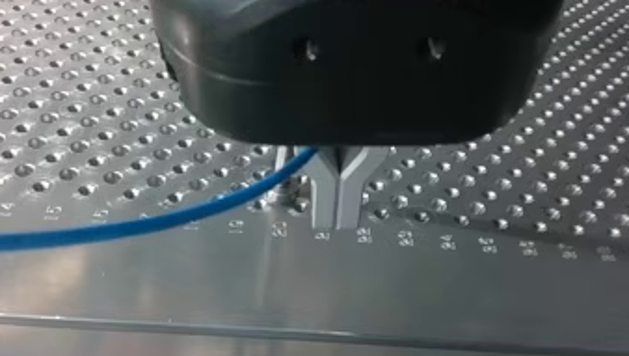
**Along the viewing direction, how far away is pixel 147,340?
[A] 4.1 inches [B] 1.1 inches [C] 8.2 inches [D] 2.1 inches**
C

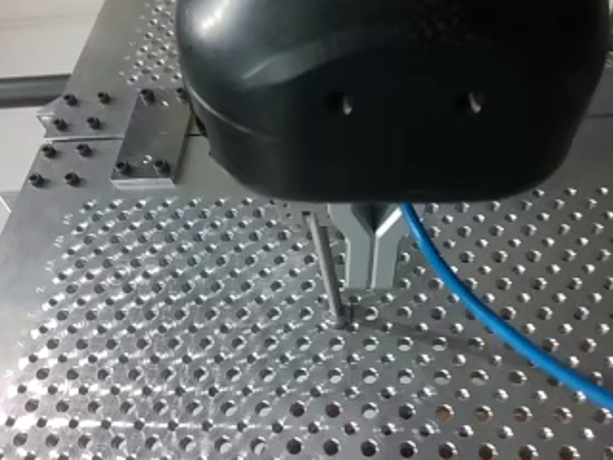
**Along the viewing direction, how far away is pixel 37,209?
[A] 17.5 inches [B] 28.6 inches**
A

